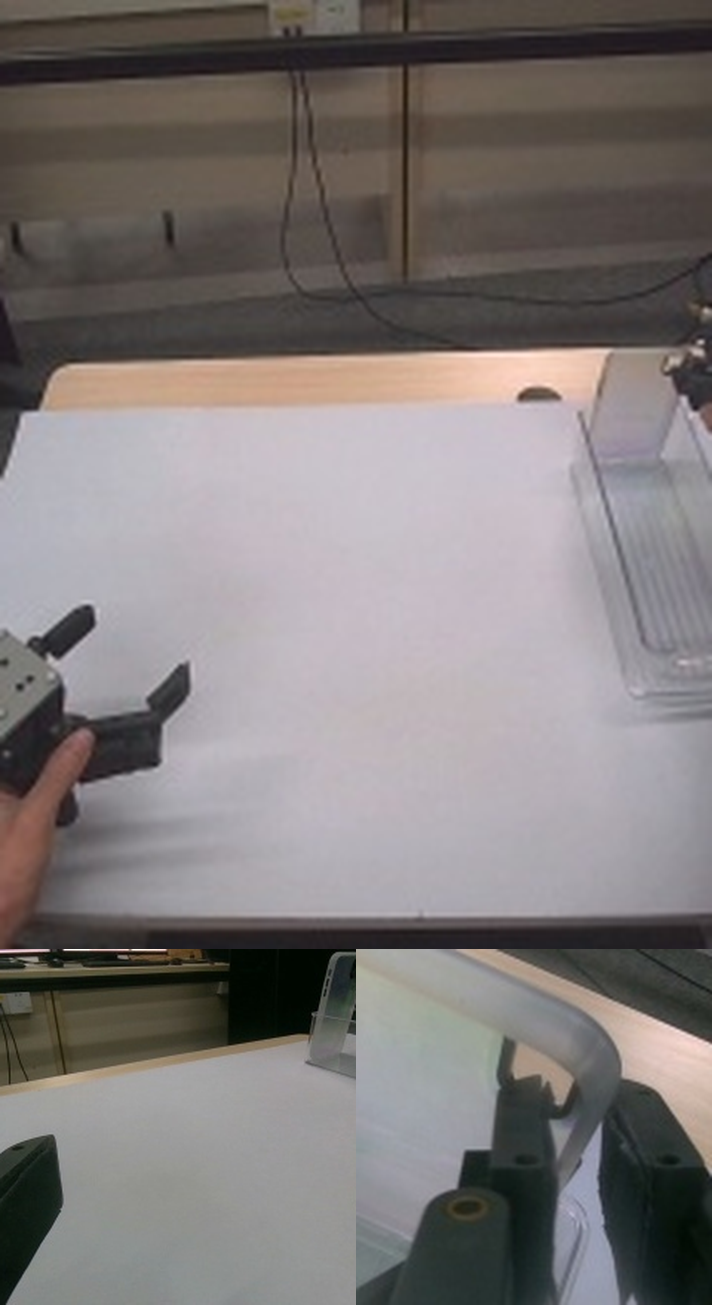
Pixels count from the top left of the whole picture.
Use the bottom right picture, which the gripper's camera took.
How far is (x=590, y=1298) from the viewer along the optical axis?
8.27 inches

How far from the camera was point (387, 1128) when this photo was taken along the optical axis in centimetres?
12.9

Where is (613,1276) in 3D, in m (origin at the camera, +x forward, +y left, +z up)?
(0.216, -0.030, -0.057)

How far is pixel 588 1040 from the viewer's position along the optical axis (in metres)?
0.07

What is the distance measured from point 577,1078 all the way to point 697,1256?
0.091ft

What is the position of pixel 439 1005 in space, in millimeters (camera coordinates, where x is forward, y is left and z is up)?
(77, 13, 17)

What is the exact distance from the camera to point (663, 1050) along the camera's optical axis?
12.52 inches

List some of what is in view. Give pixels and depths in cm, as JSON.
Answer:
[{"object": "case", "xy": [410, 1078], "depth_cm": 9.8}]

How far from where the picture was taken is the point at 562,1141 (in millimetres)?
88

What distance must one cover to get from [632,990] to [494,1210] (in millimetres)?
1366

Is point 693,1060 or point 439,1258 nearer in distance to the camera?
point 439,1258

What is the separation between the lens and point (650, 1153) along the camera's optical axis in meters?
0.08

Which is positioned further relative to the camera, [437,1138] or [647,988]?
[647,988]

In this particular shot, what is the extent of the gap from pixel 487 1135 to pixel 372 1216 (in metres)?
0.10

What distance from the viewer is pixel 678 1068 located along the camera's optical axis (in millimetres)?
313

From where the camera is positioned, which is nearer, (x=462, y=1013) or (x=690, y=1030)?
(x=462, y=1013)

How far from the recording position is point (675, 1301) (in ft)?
0.26
